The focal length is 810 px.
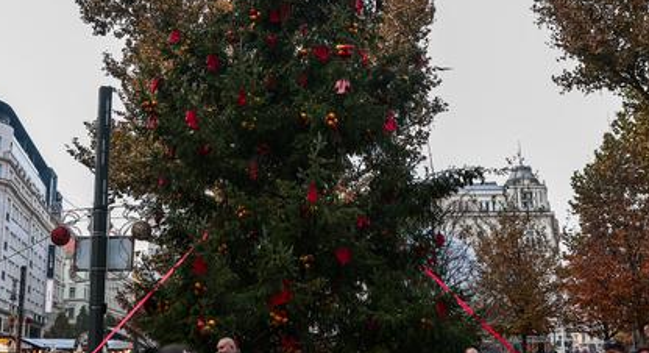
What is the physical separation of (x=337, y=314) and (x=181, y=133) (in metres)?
3.64

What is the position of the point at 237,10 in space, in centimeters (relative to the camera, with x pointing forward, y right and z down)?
(1438, -155, -297)

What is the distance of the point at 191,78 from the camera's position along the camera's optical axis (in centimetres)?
1413

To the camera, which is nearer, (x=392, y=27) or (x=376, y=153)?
(x=376, y=153)

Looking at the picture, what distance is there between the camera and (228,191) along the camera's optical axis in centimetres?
1228

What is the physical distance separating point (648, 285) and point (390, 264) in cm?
2371

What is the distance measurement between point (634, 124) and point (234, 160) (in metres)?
24.9

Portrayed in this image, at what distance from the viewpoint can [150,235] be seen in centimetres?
1317

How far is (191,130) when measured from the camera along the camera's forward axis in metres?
12.4

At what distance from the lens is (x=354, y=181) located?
15.7 meters

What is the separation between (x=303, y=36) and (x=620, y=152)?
99.5 feet

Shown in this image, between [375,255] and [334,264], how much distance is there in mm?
782

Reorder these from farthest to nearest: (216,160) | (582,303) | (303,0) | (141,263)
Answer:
(582,303)
(141,263)
(303,0)
(216,160)

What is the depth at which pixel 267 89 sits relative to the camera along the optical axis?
1335 centimetres

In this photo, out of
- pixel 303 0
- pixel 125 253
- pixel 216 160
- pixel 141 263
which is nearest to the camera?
pixel 125 253

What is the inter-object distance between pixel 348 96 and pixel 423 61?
2.21m

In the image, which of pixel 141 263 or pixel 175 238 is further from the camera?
pixel 141 263

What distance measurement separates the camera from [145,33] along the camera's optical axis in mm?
22995

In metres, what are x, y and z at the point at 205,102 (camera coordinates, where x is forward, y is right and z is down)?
(13.52, -2.01, -1.25)

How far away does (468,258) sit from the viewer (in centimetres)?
4431

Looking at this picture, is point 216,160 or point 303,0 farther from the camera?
point 303,0

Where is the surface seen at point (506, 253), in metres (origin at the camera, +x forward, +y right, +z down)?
(42.35, 9.30, 3.95)

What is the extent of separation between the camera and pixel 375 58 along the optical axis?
48.6 ft
